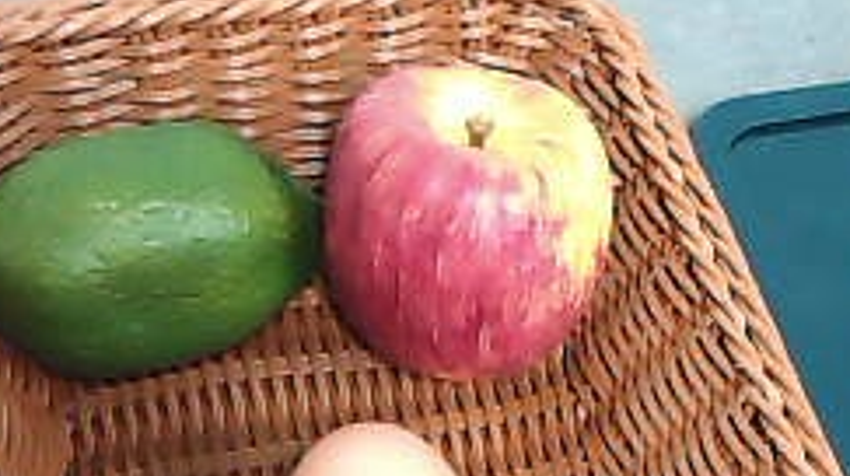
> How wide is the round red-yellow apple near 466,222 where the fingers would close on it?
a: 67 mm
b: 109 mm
a
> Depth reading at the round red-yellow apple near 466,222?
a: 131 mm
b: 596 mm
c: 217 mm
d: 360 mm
d
